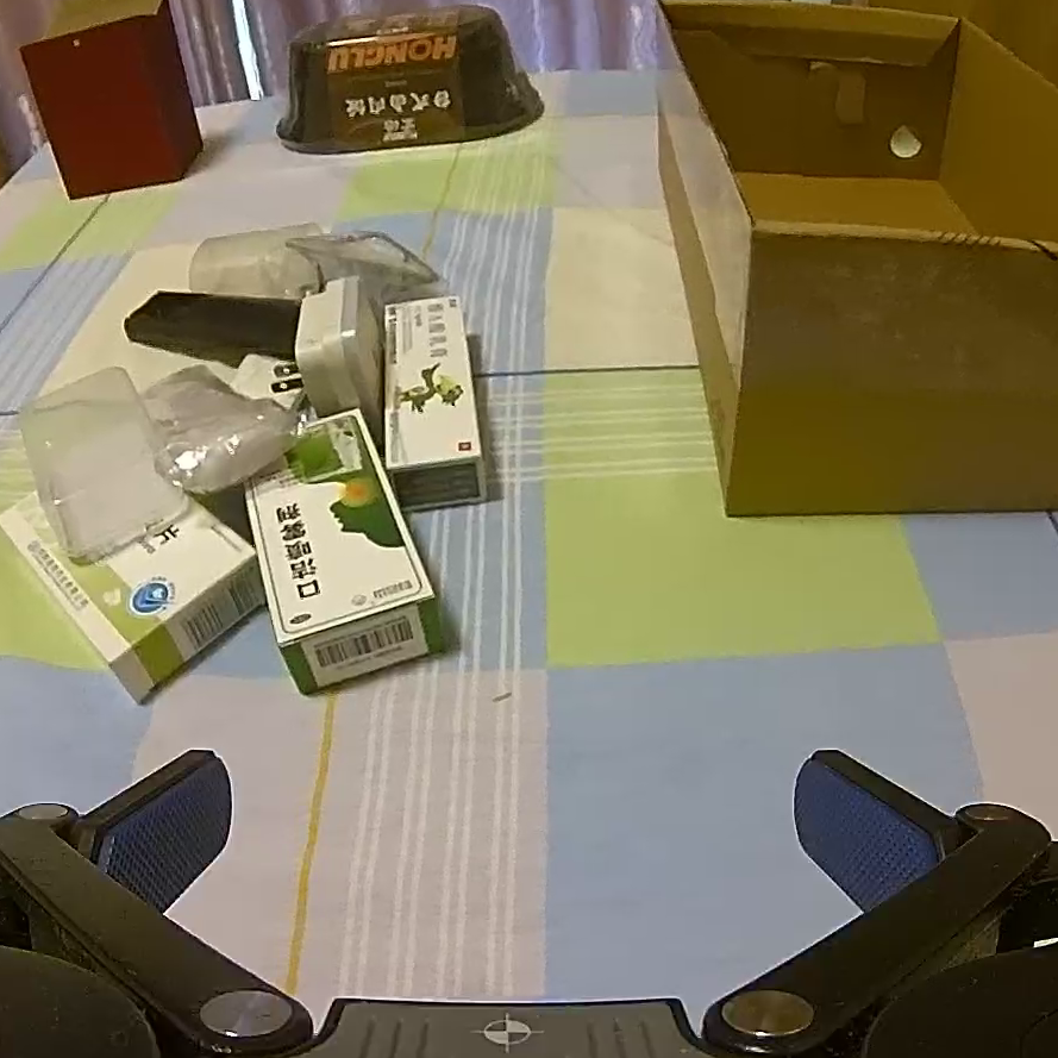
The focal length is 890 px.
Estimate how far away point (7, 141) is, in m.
1.501
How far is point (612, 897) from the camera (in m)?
0.248
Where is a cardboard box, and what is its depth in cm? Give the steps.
Location: (345, 582)
Edges: (264, 572), (407, 527)
Apparent size = sqrt((407 - 264)**2 + (572 - 527)**2) = 150 px
True size ~ 5.3 cm
Depth = focal length * true size / apparent size = 890 * 5.3 / 150 = 31.4 cm
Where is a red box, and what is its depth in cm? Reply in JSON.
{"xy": [107, 67], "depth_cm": 54.3}
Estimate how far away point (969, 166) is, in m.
0.488
